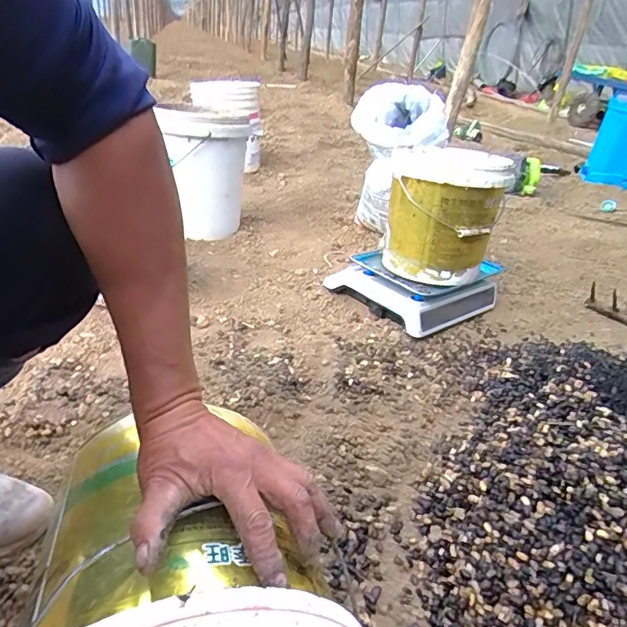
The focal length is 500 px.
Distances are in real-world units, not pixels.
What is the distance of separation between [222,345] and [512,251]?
4.532 ft

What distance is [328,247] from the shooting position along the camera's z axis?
5.608ft

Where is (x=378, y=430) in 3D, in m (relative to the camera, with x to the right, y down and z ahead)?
(0.108, 0.196, 0.836)

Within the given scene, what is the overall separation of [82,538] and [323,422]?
492mm

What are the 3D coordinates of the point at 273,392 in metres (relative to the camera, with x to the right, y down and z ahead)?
(-0.068, 0.136, 0.856)

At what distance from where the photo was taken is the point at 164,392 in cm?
38.9

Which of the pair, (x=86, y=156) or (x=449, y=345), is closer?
(x=86, y=156)

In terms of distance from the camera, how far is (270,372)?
94.0cm

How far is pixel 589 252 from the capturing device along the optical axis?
192.2cm

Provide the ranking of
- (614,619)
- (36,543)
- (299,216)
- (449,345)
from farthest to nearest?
(299,216), (449,345), (36,543), (614,619)

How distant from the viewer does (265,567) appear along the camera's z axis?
12.79 inches

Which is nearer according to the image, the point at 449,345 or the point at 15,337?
the point at 15,337

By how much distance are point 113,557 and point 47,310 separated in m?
0.192

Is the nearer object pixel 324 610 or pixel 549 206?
pixel 324 610

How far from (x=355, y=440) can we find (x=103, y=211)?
1.856ft

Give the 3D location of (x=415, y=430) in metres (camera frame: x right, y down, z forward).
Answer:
(0.176, 0.202, 0.860)

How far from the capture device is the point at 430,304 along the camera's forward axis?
113.3cm

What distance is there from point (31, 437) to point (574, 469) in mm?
774

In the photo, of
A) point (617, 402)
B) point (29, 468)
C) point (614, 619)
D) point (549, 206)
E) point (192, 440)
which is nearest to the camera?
point (192, 440)

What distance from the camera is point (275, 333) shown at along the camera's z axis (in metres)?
1.121

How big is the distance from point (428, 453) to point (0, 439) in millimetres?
643

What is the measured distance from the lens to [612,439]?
733 millimetres

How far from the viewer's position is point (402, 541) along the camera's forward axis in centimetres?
66.9
